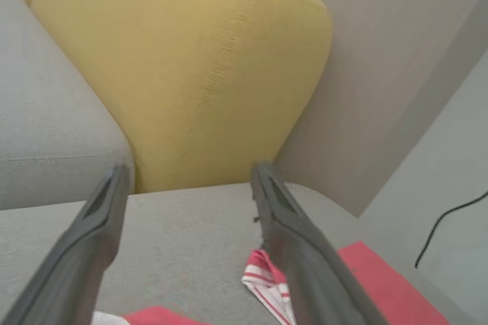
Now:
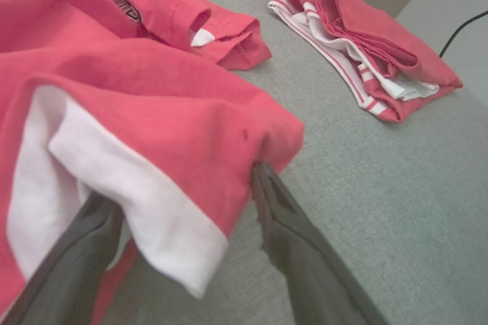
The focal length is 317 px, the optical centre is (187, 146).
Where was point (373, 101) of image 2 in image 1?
out of view
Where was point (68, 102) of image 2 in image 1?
out of view
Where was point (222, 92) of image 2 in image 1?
out of view
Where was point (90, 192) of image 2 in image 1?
out of view
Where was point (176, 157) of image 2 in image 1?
out of view
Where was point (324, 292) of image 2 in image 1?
on the gripper
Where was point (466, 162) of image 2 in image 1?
out of view
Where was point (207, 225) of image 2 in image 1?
out of view
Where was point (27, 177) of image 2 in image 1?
out of view
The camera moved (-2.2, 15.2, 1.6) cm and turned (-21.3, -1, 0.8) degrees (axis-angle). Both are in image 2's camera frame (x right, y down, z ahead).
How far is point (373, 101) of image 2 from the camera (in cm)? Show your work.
In image 1: out of view, so can't triangulate
Depth by eye ≈ 26.5 cm
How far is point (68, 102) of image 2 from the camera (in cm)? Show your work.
In image 1: out of view, so can't triangulate
Depth by eye ≈ 8.7 cm
